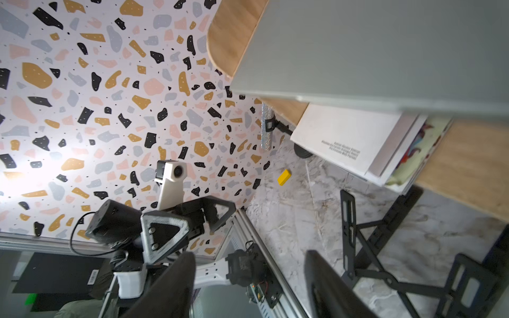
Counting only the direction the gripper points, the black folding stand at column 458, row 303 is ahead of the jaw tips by 0.061 m.
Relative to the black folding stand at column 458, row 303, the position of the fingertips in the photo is higher.
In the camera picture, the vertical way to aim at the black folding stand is down.
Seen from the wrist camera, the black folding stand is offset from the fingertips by 0.255 m right.
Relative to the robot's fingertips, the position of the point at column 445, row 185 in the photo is higher.
